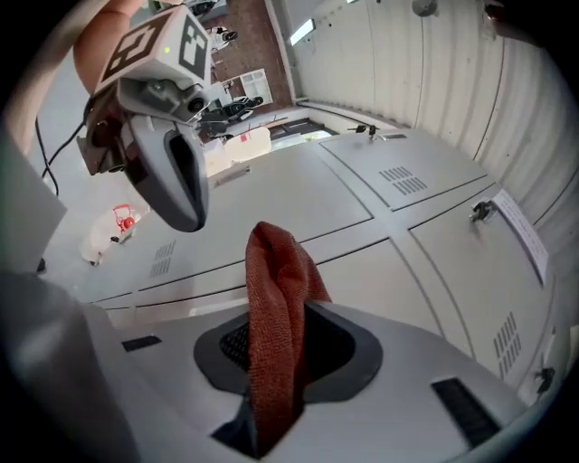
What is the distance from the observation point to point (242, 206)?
0.720 feet

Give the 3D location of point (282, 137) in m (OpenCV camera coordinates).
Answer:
(-0.166, -1.976, 2.526)

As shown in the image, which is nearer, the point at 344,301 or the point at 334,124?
the point at 344,301

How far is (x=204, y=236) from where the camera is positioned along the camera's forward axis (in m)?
0.201

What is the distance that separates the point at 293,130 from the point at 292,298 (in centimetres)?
348.5

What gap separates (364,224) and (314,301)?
0.110 meters

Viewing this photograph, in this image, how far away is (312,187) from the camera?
208mm

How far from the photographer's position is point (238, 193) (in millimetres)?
246

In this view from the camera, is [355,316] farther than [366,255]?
No

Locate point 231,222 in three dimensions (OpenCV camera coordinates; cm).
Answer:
(-9.3, -1.5, 20.4)

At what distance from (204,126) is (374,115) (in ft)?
9.145

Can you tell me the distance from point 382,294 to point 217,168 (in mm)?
1648

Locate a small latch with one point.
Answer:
[479, 212]

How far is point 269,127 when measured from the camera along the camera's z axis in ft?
10.172

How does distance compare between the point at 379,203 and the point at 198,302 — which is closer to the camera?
the point at 198,302

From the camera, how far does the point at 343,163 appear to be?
0.236 meters

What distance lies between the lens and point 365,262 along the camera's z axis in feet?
0.418

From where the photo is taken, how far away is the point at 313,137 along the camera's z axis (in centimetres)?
236.9
